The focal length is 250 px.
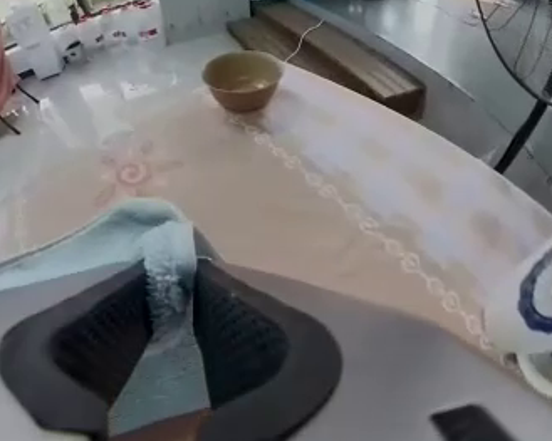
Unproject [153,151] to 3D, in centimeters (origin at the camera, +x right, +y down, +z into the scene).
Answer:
(-15.3, -8.3, 28.9)

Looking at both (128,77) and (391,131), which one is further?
(128,77)

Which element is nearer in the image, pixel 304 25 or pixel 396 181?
pixel 396 181

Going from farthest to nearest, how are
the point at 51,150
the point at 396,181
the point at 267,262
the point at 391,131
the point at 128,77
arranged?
the point at 128,77 → the point at 51,150 → the point at 391,131 → the point at 396,181 → the point at 267,262

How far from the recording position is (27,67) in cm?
153.6

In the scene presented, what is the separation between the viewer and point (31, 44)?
1301 mm

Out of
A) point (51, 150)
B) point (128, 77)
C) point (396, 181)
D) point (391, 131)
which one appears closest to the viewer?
point (396, 181)

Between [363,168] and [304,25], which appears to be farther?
[304,25]

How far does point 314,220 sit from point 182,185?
14.4 centimetres

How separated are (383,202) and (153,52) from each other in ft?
8.460

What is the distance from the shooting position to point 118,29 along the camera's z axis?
168.4cm

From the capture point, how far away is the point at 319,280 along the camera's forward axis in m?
0.237

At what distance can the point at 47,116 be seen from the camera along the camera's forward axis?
1382mm

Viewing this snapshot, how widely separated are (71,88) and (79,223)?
7.937 ft

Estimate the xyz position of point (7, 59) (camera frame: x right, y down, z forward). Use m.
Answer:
(-2.158, -1.217, 0.990)

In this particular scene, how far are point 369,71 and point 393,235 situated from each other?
1505 mm

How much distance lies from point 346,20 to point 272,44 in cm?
62.0

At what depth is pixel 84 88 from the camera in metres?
1.586

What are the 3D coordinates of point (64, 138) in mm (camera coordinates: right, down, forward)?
(-1450, -500, 1286)

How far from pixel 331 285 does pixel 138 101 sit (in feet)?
6.150

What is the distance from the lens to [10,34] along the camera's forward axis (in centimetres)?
117.6

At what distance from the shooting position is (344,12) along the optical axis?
5.742ft

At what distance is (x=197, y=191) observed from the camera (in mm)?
267
